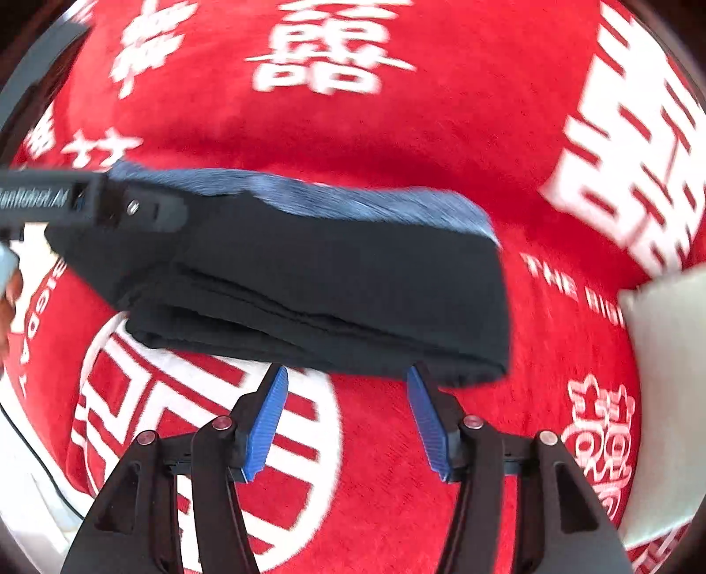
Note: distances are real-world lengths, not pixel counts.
From pixel (321, 90) to pixel (245, 102) it is 10 cm.
From pixel (574, 243) to pixel (498, 97) it is 20 cm.
From pixel (145, 368) to pixel (538, 291) it is 37 cm.
The camera sees pixel (233, 442) at a depth of 7 cm.
Pixel (245, 102) has a depth from the camera of 24 cm.
Between pixel (574, 243) and pixel (498, 97), the nearer to the camera turns out to be pixel (498, 97).
